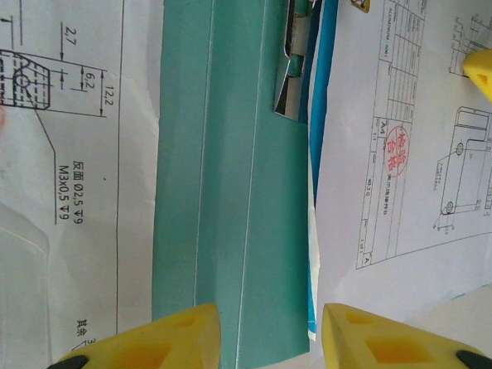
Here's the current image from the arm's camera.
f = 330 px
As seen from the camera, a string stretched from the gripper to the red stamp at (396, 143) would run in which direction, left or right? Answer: Right
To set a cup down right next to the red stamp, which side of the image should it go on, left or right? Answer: Right
